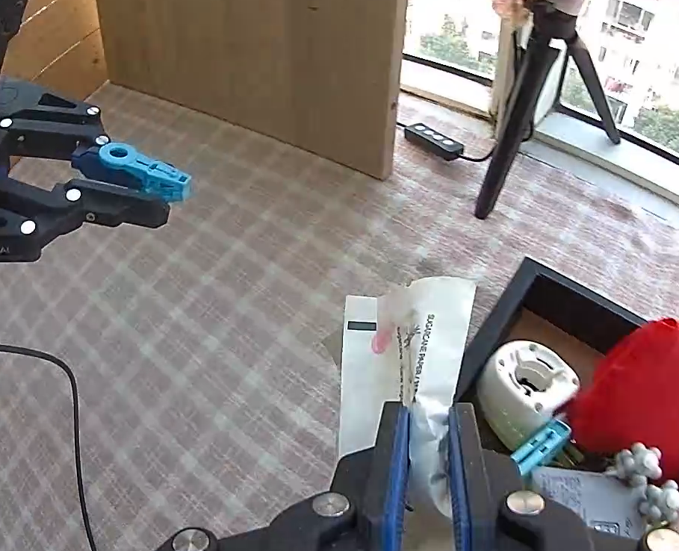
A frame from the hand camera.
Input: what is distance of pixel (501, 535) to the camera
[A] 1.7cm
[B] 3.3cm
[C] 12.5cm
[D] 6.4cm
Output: D
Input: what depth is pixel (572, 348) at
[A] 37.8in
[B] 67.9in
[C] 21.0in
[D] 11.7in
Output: D
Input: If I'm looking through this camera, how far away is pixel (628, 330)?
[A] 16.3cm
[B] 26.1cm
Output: B
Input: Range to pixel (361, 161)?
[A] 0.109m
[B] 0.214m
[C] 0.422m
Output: C
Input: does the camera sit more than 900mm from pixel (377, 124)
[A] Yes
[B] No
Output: B
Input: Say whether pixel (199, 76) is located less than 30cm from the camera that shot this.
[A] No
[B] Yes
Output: A
